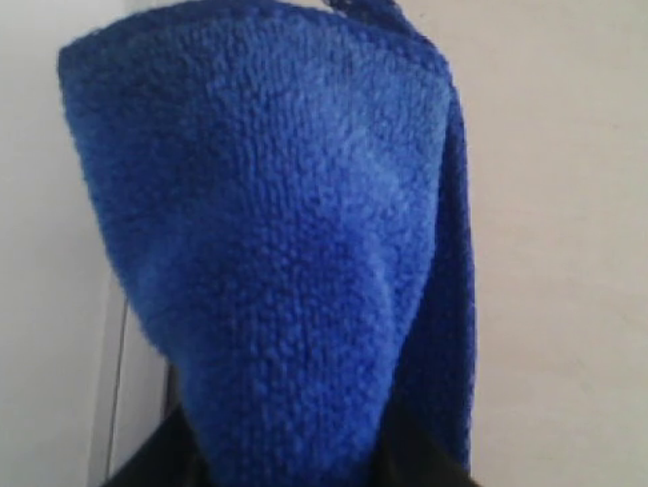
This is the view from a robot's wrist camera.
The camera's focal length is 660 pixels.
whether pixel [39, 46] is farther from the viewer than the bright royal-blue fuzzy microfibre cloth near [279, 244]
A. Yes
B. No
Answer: A
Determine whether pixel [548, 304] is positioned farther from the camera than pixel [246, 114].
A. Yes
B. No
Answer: A
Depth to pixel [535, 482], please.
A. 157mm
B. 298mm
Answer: A
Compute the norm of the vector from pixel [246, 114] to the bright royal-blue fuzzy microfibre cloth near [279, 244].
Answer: 17mm.
